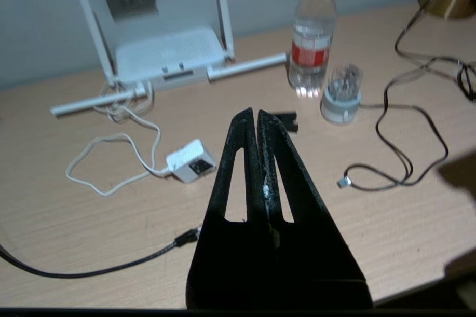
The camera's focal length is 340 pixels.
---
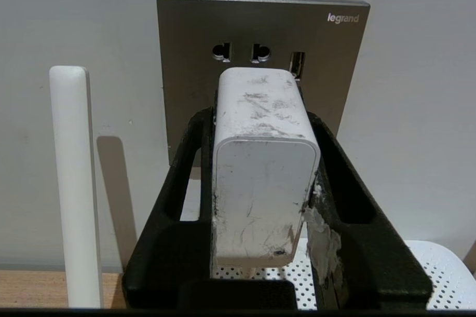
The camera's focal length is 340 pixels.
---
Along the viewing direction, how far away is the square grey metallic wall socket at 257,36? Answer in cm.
13.9
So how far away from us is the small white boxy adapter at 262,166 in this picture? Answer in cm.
9.5
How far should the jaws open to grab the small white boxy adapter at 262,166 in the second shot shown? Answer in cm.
3.0
